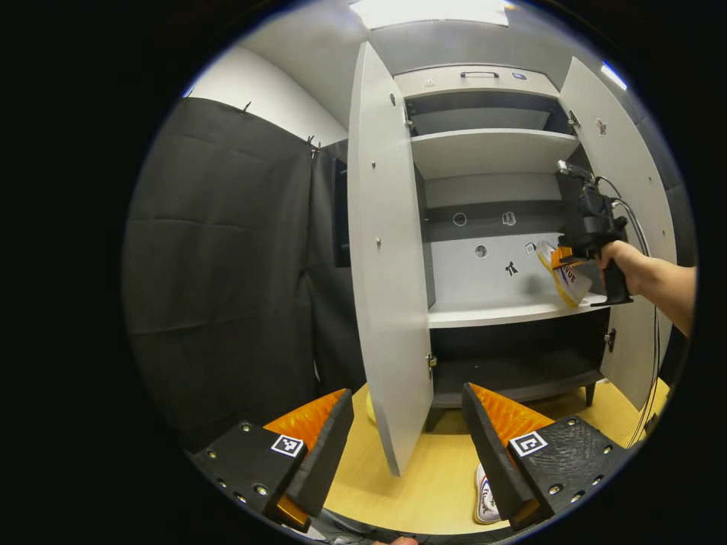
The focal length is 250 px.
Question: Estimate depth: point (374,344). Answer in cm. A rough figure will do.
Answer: 24 centimetres

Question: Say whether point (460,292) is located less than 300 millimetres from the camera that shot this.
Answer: No

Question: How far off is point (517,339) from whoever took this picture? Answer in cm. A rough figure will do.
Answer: 55 centimetres

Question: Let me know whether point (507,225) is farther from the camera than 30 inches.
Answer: No

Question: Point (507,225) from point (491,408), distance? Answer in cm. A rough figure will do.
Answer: 64 centimetres

